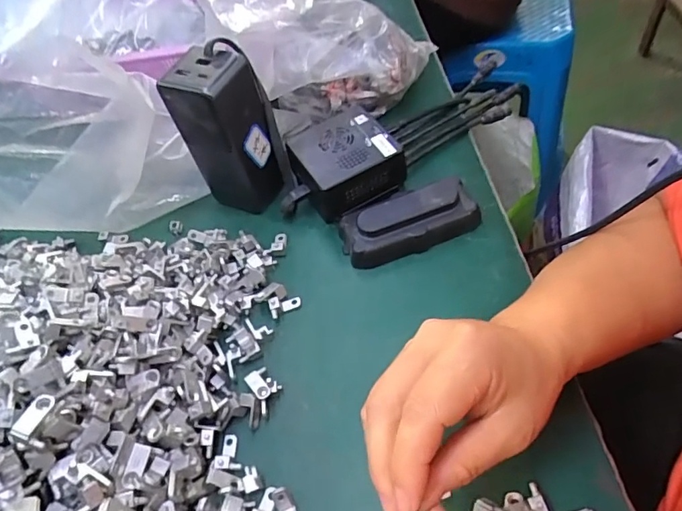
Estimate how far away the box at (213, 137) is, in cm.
40.5
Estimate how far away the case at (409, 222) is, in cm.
40.2
